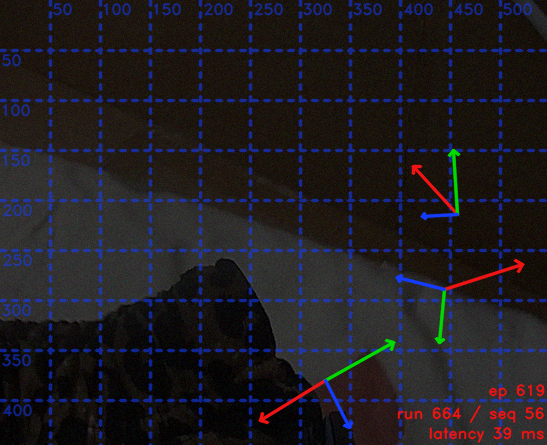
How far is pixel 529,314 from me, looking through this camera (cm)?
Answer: Around 30.9 cm
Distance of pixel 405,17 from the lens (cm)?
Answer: Around 27.0 cm
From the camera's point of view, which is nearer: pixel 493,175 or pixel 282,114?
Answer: Pixel 493,175
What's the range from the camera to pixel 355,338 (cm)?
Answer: Around 28.5 cm
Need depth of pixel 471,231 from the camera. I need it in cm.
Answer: Around 32.0 cm
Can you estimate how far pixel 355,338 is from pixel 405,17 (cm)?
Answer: Around 16.6 cm
